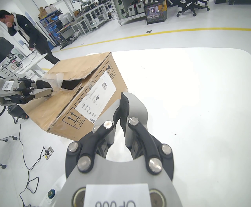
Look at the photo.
Question: The white label at (96, 100) — real length?
Answer: 4.9 inches

Question: How far into the scene is the white label at (96, 100), counting from the camera?
Answer: 9.7 inches

